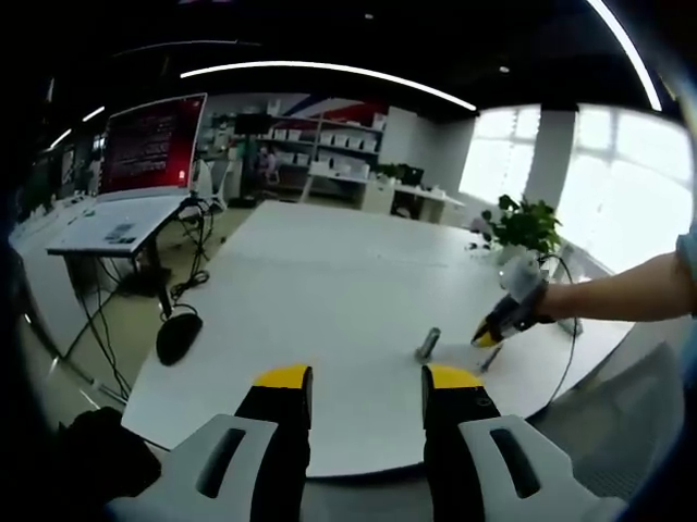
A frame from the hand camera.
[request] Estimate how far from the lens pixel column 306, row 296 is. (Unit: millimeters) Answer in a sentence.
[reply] The distance between the lens and pixel column 306, row 296 is 485 millimeters.
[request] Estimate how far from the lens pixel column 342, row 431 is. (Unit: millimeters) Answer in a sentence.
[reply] The distance between the lens and pixel column 342, row 431 is 238 millimeters.
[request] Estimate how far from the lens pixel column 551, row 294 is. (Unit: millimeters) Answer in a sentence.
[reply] The distance between the lens and pixel column 551, row 294 is 289 millimeters.
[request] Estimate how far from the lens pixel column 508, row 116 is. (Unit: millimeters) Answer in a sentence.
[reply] The distance between the lens and pixel column 508, row 116 is 2956 millimeters.
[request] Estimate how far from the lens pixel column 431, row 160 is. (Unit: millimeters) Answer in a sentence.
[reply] The distance between the lens and pixel column 431, row 160 is 5668 millimeters.
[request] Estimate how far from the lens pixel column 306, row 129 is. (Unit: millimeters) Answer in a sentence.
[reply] The distance between the lens and pixel column 306, row 129 is 4537 millimeters.
